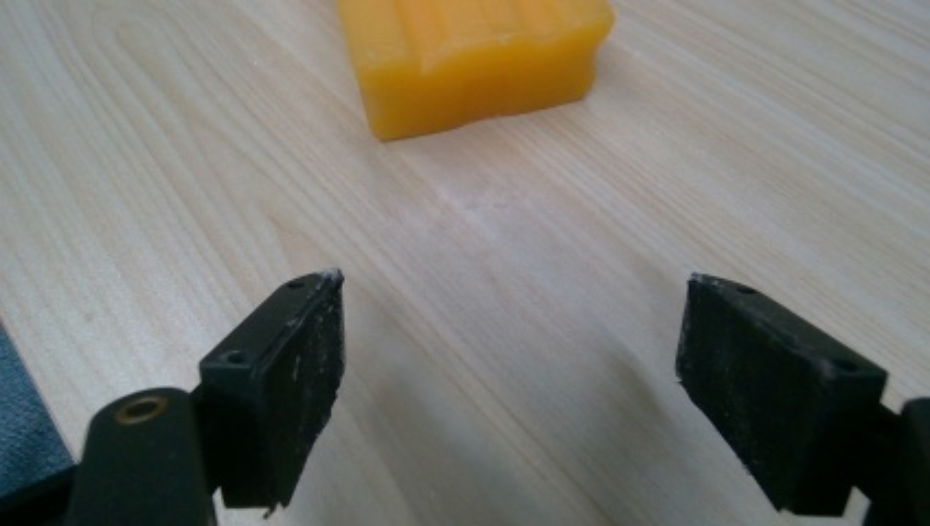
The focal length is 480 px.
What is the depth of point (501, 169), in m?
0.14
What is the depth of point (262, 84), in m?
0.16
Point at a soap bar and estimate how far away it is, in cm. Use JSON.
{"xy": [459, 60], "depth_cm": 12.5}
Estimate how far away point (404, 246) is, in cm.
13.2
